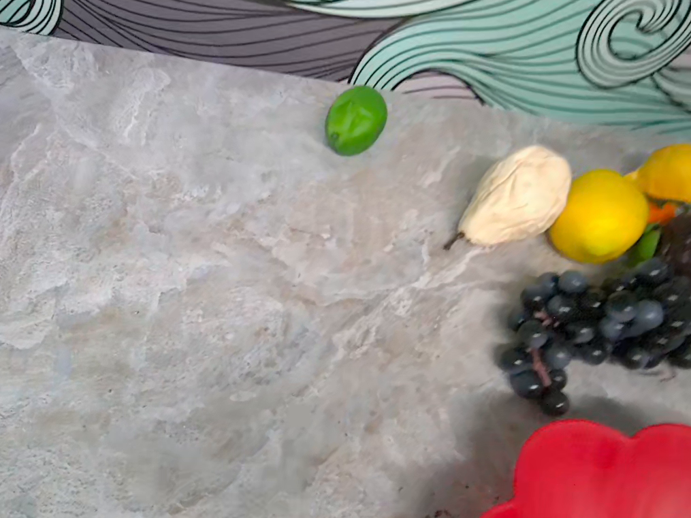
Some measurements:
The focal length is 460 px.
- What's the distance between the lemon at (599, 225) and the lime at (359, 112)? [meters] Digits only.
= 0.221
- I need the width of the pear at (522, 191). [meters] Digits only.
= 0.065
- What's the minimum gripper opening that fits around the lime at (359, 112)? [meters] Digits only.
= 0.050
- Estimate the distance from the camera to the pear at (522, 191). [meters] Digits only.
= 0.369
